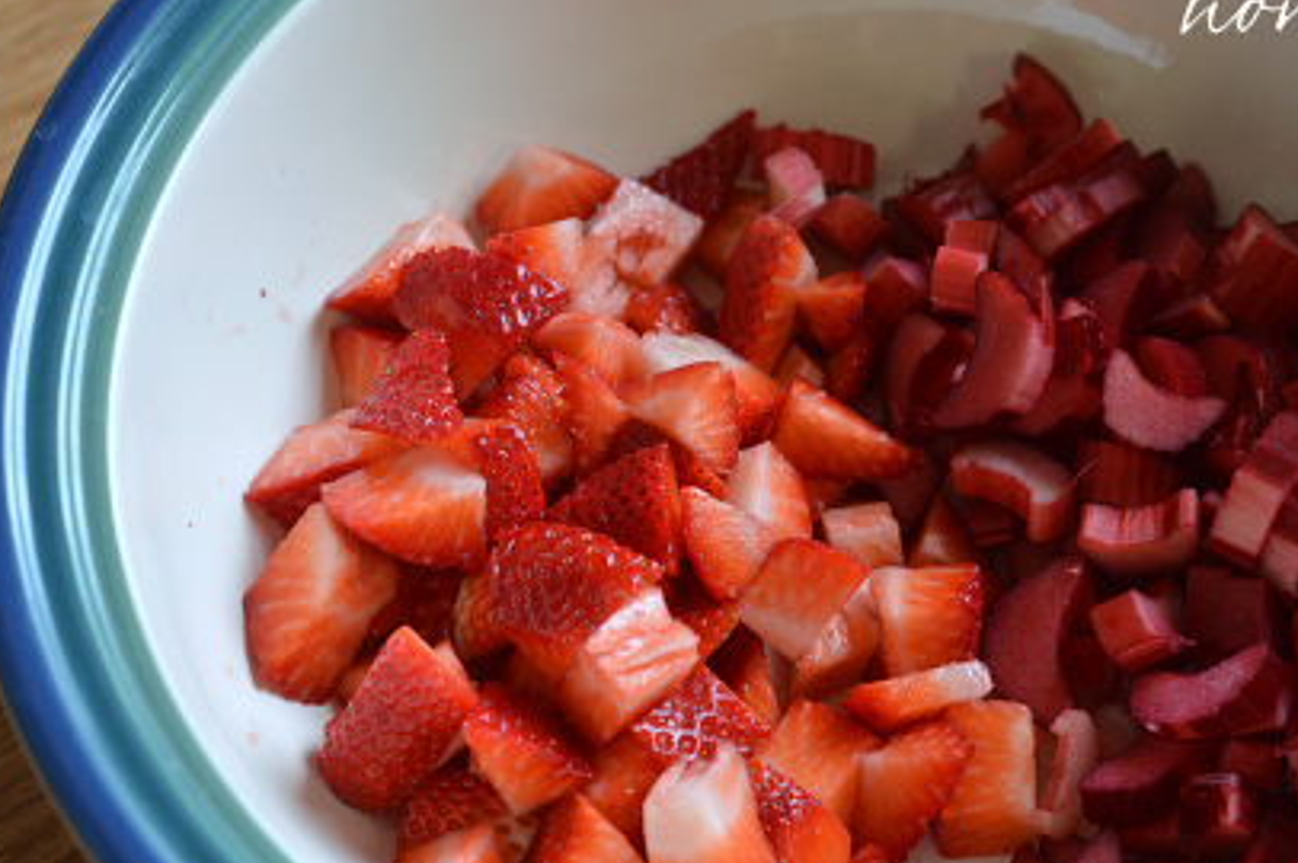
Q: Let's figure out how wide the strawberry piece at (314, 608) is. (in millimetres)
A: 16 millimeters
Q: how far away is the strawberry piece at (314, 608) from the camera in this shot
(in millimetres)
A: 210 millimeters
